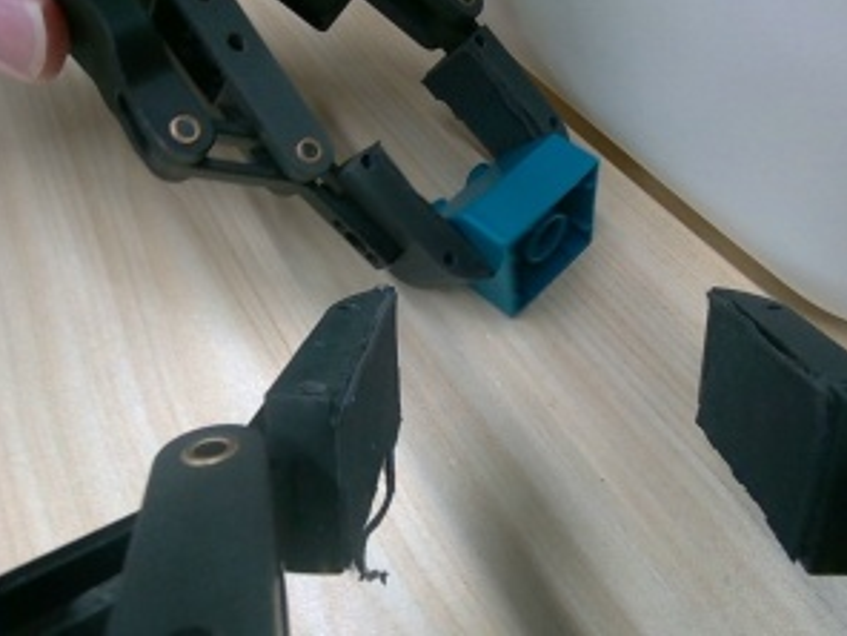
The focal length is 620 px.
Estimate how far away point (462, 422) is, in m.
0.142
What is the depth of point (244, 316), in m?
0.161
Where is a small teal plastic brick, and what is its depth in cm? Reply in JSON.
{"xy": [522, 210], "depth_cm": 13.5}
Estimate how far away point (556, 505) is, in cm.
13.1
